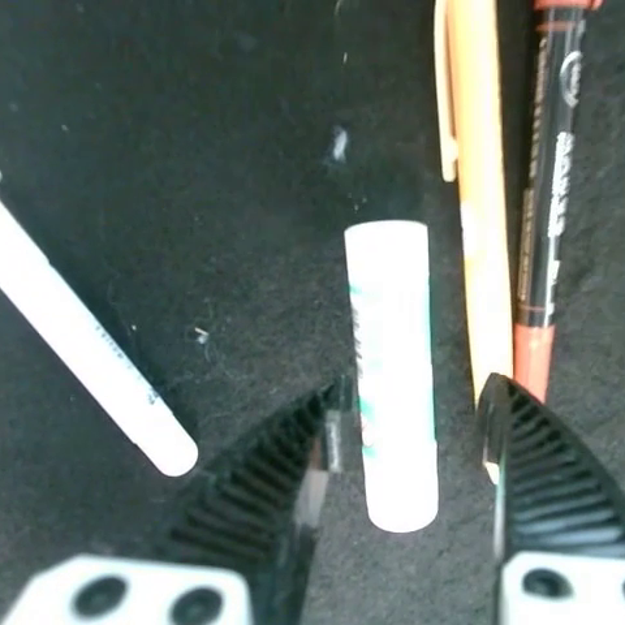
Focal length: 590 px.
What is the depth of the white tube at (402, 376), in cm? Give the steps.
Real size ≈ 1.9 cm
Opposite edges: (357, 378), (431, 375)
Size in pixels = √((431 - 357)² + (378 - 375)²) = 74 px
Distance = focal length × real size / size in pixels = 590 × 1.9 / 74 = 15.1 cm
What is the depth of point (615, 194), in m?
0.166
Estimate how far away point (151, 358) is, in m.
0.169
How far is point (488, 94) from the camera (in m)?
0.146
